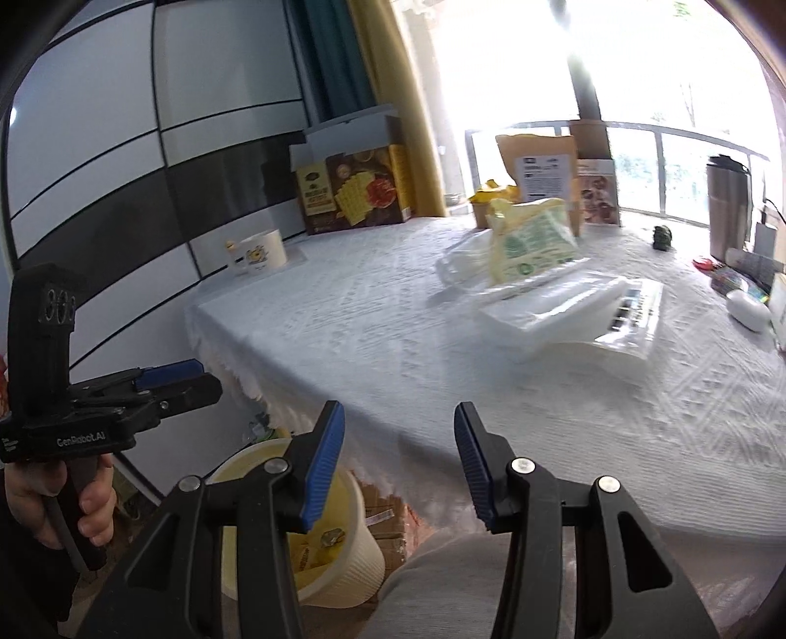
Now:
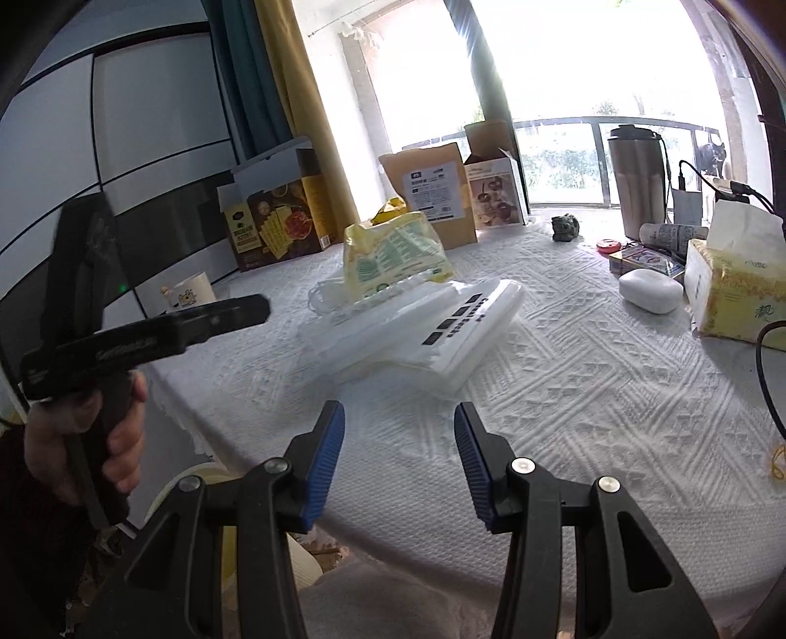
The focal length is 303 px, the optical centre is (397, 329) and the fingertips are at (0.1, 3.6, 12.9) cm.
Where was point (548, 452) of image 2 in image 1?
[718, 430]
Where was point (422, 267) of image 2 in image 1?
[558, 254]
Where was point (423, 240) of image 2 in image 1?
[561, 227]
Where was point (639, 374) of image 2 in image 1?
[753, 377]
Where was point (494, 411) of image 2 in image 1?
[674, 396]
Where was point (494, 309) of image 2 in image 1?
[656, 306]
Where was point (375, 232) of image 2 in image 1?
[521, 210]
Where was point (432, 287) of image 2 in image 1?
[589, 275]
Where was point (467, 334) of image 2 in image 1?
[647, 326]
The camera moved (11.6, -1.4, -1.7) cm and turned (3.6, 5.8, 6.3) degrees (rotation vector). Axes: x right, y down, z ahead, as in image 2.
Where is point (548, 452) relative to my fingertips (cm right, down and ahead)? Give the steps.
Match in image 1: (718, 430)
Lens distortion: too large to triangulate
Estimated depth: about 12.5 cm
Right of the camera: about 7.4 cm
Down from the camera: about 6.0 cm
From the fingertips = (right, down, depth) - fingertips = (7.4, 6.0, 12.5) - (0.1, 3.6, 12.9) = (7.3, 2.4, -0.4) cm
Between the fingers? no
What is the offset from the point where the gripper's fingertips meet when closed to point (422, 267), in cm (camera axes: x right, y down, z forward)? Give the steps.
Match in image 1: (558, 254)
Lens distortion: too large to triangulate
Estimated depth: about 34.1 cm
Right of the camera = (x - centre x) * depth / focal length = (422 - 397) * 34.1 / 303 = 2.8 cm
Down from the camera = (y - centre y) * depth / focal length = (267 - 329) * 34.1 / 303 = -7.0 cm
From the fingertips = (right, down, depth) - fingertips = (2.8, -7.0, 34.1) - (0.1, 3.6, 12.9) = (2.7, -10.6, 21.2) cm
Between the fingers? no
